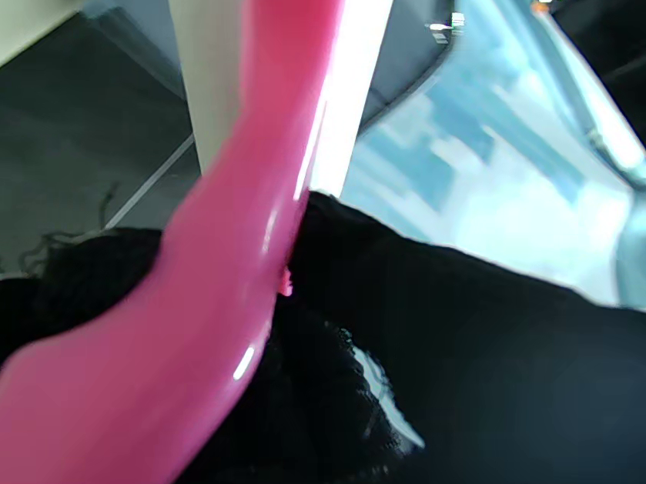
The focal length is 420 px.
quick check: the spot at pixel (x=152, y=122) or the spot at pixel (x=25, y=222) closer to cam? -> spot at pixel (x=25, y=222)
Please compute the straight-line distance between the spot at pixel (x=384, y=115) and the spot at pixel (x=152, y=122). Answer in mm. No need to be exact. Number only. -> 285
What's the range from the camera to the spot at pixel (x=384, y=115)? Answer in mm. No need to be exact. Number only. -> 307
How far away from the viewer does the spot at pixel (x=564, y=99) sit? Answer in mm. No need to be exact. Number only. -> 901
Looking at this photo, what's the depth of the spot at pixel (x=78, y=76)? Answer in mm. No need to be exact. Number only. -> 431
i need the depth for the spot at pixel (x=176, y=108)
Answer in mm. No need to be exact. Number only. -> 482
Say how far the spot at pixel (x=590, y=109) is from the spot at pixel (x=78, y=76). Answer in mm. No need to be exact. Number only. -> 943
